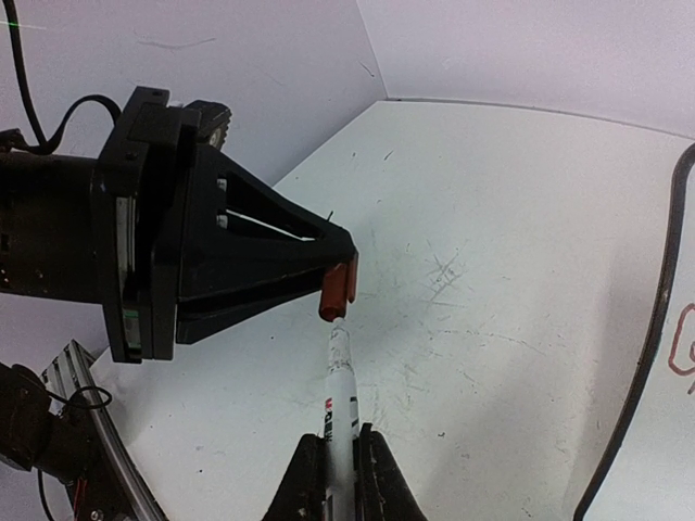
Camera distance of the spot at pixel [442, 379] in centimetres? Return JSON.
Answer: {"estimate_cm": 27.6}
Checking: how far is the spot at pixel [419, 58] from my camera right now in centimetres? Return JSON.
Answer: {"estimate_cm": 64.8}
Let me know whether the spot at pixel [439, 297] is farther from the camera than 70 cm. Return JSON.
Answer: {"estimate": false}
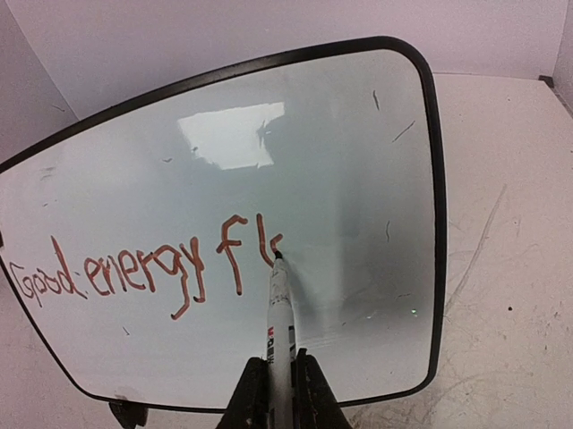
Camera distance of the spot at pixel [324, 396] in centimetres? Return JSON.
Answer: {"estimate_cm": 6.9}
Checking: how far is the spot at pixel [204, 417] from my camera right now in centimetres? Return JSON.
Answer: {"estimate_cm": 21.2}
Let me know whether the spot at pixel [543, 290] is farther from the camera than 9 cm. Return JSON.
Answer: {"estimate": true}
